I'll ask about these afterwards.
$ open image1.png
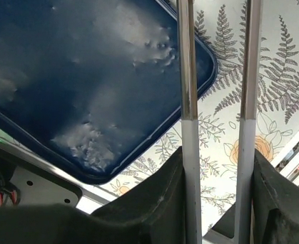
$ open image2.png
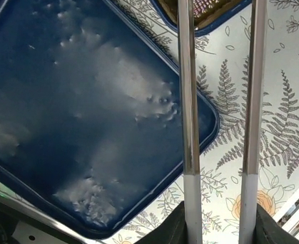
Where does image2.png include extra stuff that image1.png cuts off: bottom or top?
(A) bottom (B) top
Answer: B
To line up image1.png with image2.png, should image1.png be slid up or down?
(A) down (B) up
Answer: A
